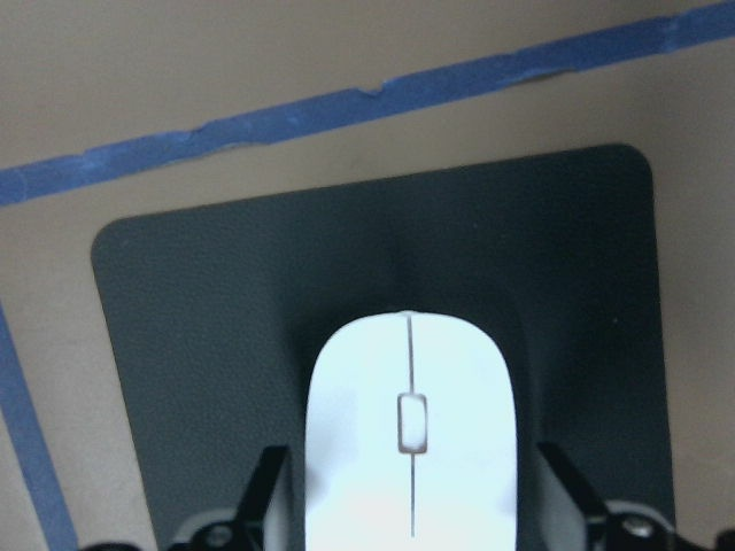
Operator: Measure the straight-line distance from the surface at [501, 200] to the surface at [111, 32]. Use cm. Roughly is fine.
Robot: about 12 centimeters
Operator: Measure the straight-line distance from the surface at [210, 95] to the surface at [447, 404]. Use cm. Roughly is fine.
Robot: about 11 centimeters
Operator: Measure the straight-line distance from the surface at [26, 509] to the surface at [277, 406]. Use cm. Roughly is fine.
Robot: about 9 centimeters
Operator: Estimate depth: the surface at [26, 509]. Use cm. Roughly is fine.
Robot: about 16 centimeters
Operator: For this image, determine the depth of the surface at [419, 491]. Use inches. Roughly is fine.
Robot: about 6 inches
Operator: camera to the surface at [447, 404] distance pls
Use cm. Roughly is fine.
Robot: about 14 centimeters
